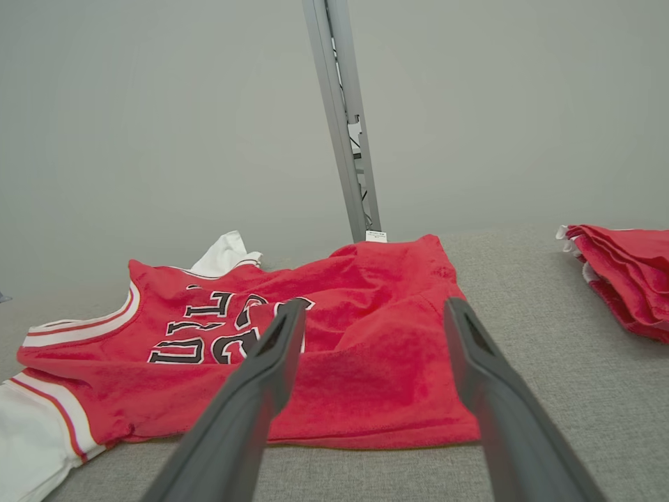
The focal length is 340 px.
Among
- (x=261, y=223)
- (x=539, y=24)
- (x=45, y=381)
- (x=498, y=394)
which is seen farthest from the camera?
(x=261, y=223)

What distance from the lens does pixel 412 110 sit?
63.2 centimetres

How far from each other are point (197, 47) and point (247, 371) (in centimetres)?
71.4

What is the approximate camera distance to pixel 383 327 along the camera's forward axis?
0.230m

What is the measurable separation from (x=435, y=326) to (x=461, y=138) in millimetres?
508

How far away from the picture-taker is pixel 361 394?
21.0 cm

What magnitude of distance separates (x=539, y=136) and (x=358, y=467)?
2.129ft

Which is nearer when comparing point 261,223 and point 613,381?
point 613,381

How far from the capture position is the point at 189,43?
2.068 feet

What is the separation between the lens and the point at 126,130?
0.718 metres

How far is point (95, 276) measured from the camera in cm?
89.6

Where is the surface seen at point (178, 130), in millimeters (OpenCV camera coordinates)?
(-308, -238, 706)

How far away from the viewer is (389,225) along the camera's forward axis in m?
0.746

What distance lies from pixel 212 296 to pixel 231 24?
522 mm

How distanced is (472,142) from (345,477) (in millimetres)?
616

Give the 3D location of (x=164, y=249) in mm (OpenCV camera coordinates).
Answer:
(-392, -4, 835)

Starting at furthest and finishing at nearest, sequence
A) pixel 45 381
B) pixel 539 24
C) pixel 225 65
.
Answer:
pixel 225 65 > pixel 539 24 > pixel 45 381

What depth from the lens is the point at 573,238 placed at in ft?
0.935

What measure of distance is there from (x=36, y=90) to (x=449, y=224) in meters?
0.870

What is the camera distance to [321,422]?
8.13 inches

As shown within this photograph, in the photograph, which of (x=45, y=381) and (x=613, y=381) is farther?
(x=45, y=381)

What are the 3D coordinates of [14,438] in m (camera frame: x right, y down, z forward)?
(-0.236, 0.138, 0.263)

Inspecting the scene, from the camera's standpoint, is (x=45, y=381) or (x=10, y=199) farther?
(x=10, y=199)
